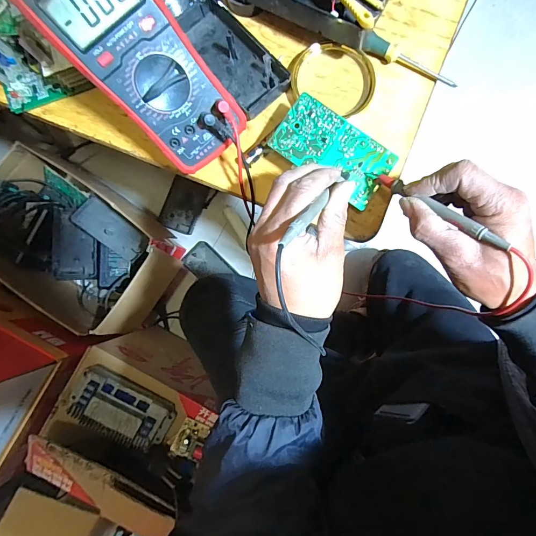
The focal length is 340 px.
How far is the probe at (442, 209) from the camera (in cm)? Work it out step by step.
Endpoints: (378, 175), (509, 250)
True size ~ 12.7 cm
Size in pixels = sqrt((509 - 378)**2 + (250 - 175)**2) = 151 px
Depth = focal length * true size / size in pixels = 340 * 12.7 / 151 = 28.6 cm
